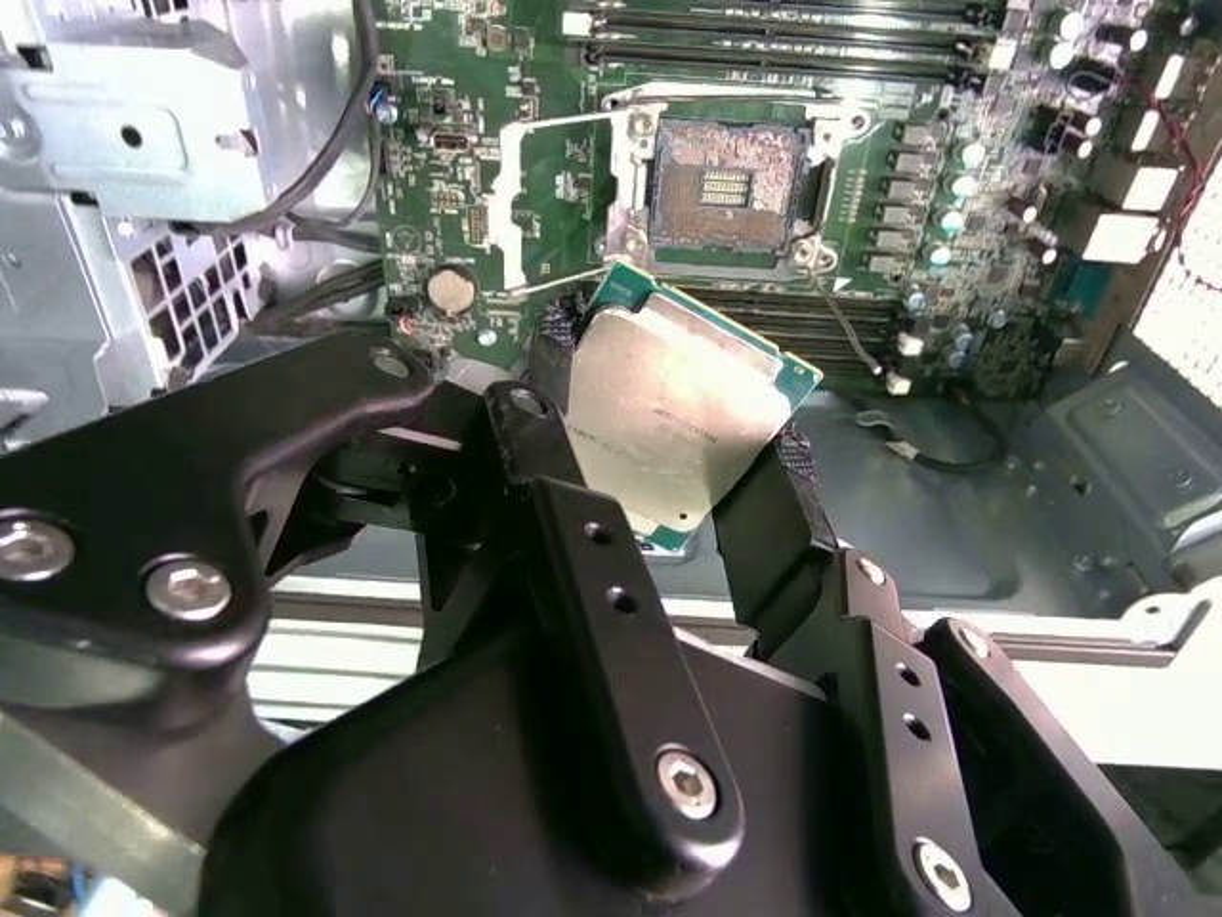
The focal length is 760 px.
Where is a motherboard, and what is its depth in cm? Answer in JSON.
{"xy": [940, 172], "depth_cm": 29.9}
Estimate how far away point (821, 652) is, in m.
0.105
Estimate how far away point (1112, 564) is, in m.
0.253
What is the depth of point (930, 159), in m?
0.295
